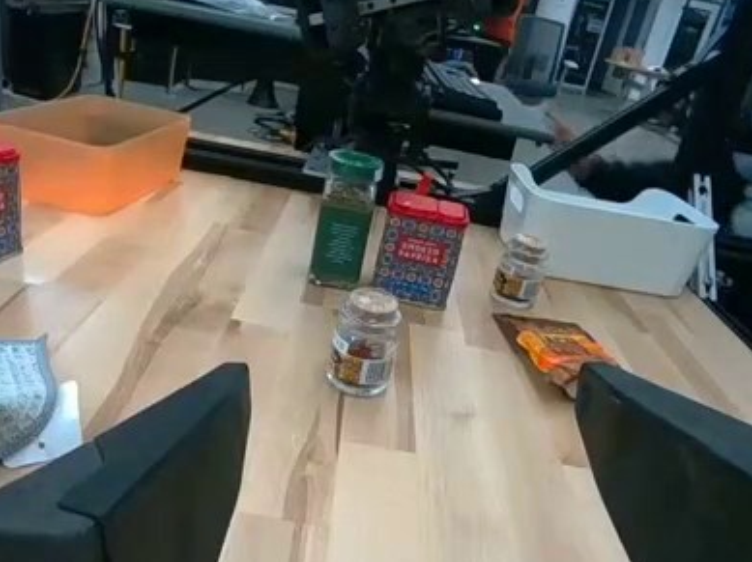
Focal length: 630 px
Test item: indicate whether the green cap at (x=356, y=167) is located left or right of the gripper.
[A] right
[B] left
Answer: B
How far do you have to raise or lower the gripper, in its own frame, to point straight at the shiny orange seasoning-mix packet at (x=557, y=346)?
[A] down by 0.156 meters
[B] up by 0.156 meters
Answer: A
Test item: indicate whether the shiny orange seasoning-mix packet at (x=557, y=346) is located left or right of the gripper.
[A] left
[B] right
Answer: B
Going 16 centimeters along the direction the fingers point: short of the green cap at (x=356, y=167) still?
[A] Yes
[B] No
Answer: A
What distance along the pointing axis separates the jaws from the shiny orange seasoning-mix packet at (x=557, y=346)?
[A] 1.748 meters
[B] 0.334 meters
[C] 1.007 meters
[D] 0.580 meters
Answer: B
